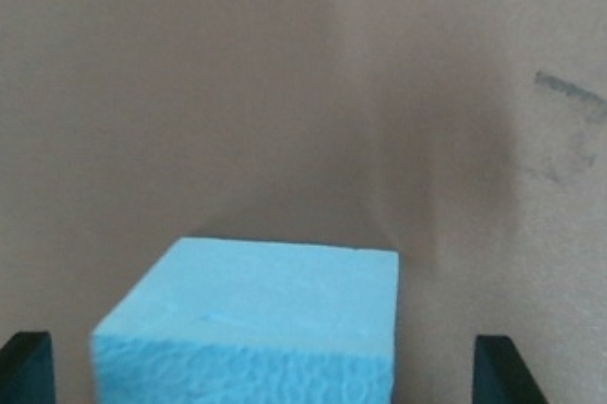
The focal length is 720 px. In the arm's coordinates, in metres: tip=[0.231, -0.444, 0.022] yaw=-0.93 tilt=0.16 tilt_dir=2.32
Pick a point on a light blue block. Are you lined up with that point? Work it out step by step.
Light blue block: at (242, 364)
Where the gripper would land: (263, 375)
Offset right in the image ≈ 0.003 m
Offset up in the image ≈ 0.018 m
Image right, in the arm's axes = (cos(yaw), sin(yaw)) = (cos(-0.93), sin(-0.93)) = (0.598, -0.802)
Image up, in the arm's axes = (-sin(yaw), cos(yaw)) = (0.802, 0.598)
Move = offset right × image right + offset up × image up = 0.003 × (0.598, -0.802) + 0.018 × (0.802, 0.598) = (0.016, 0.008) m
New position = tip + move = (0.231, -0.444) + (0.016, 0.008) = (0.247, -0.436) m
Distance to move = √(0.016² + 0.008²) = 0.018 m
Lined up (within 0.02 m)? 0.018 < 0.02, so yes
